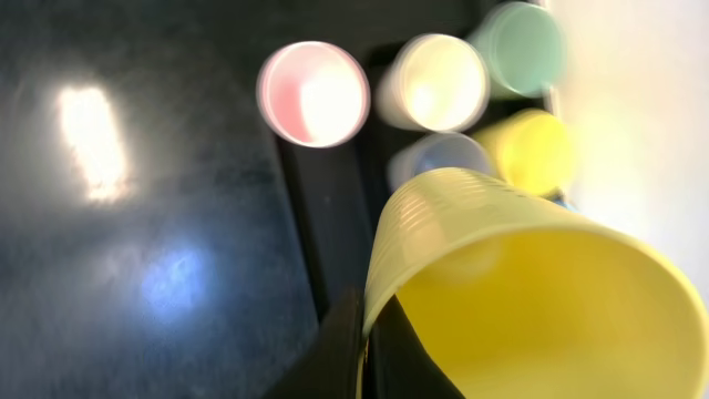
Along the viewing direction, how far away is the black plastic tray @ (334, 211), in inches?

Around 13.9 inches.

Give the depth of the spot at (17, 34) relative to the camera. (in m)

Depth: 0.278 meters.

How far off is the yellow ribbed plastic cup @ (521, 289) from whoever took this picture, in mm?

Depth: 128 millimeters.

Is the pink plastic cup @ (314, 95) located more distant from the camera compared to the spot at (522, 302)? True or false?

true

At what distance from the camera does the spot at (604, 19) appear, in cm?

Around 29.4 centimeters.

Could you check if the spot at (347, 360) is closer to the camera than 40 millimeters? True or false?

false

